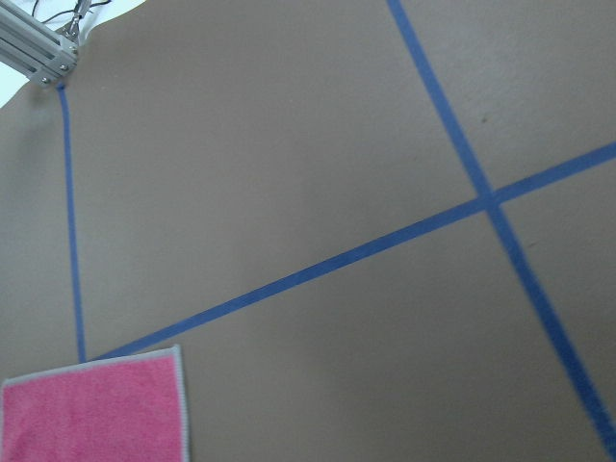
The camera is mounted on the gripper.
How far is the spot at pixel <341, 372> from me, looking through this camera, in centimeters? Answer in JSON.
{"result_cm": 31}
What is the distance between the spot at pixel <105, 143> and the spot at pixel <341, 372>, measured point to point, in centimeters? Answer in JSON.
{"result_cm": 37}
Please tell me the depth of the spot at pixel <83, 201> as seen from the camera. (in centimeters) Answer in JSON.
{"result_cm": 49}
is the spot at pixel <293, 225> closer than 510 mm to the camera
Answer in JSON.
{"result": true}
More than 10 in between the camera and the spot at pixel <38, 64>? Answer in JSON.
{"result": true}
